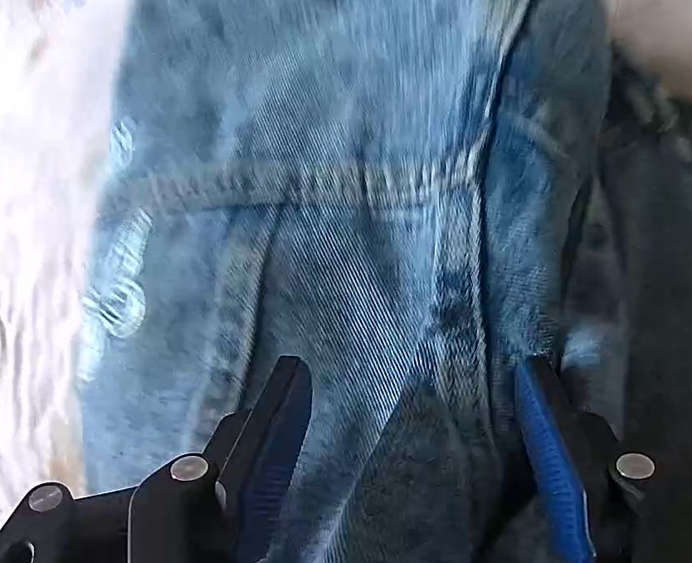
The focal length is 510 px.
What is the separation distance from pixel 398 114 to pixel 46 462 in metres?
0.32

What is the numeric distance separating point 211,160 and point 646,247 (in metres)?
0.14

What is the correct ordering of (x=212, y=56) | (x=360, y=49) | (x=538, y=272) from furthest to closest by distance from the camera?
(x=212, y=56) → (x=360, y=49) → (x=538, y=272)

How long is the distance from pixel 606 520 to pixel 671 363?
95mm

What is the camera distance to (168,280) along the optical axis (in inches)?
5.93

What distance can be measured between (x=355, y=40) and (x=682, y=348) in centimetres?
14.0

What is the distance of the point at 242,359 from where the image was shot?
0.441ft

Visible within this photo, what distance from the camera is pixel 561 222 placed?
11.7 centimetres

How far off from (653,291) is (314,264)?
102 millimetres

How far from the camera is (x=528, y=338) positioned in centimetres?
11.2

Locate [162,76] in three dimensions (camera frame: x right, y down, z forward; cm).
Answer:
(-7.1, -7.4, 17.4)

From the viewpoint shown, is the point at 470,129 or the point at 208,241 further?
the point at 208,241

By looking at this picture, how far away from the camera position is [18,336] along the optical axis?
321 mm

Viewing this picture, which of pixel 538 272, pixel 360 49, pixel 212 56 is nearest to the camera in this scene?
pixel 538 272

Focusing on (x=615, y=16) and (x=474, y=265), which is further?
(x=615, y=16)

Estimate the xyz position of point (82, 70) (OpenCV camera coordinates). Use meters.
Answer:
(-0.209, -0.154, 0.335)

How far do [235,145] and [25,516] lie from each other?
12.1 cm

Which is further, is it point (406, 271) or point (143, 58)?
point (143, 58)

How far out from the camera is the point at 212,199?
0.497 feet

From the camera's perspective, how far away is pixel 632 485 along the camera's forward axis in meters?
0.06

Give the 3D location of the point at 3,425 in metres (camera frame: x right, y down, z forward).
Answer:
(-0.270, 0.116, 0.324)

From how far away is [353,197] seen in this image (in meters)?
0.14

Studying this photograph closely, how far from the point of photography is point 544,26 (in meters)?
0.11
